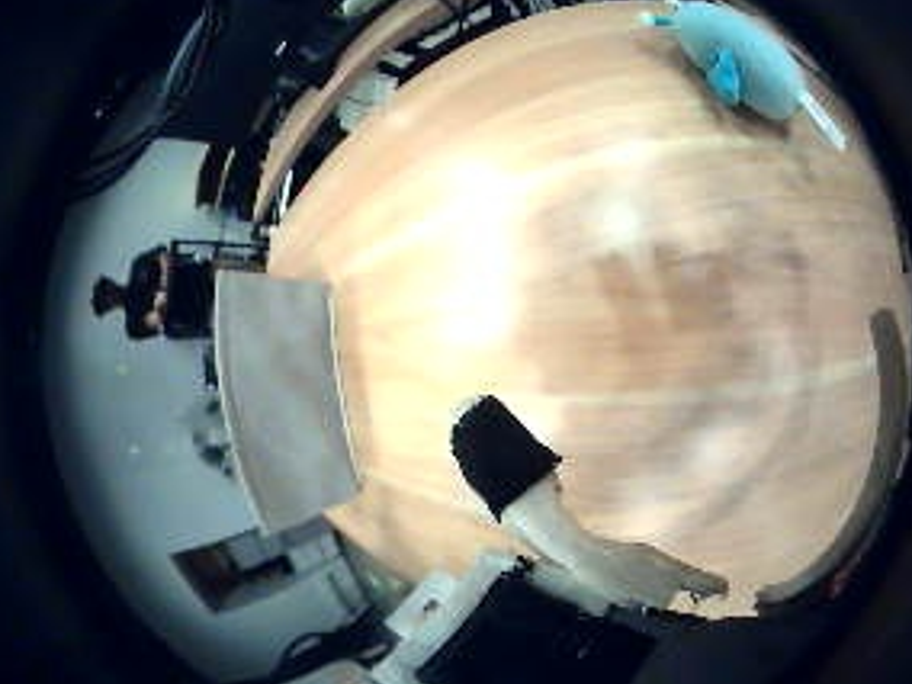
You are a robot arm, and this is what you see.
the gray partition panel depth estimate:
24.4 cm.
